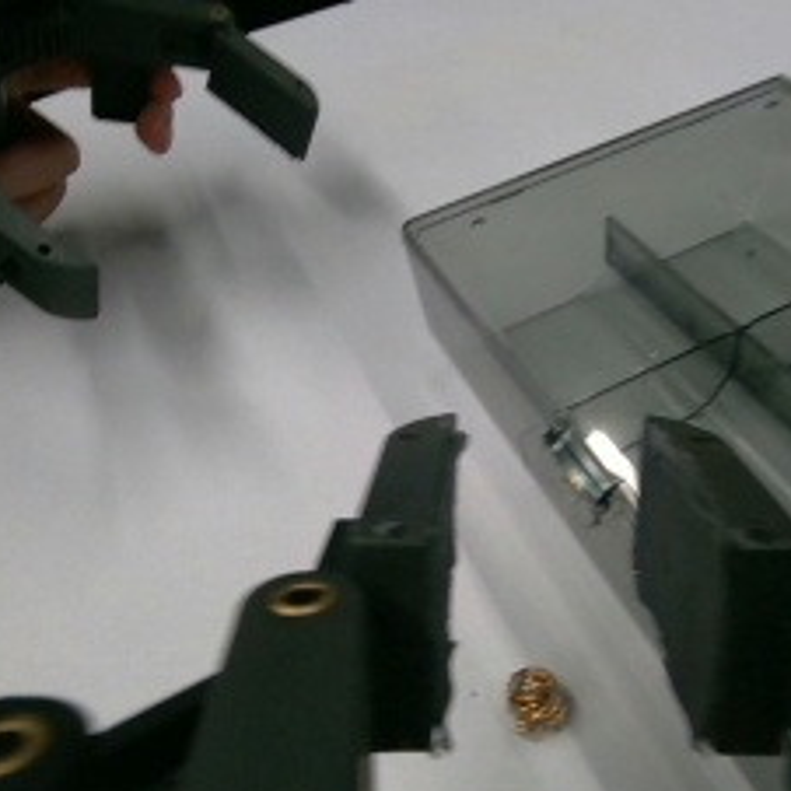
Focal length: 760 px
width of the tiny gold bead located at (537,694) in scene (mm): 13
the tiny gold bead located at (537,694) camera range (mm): 151
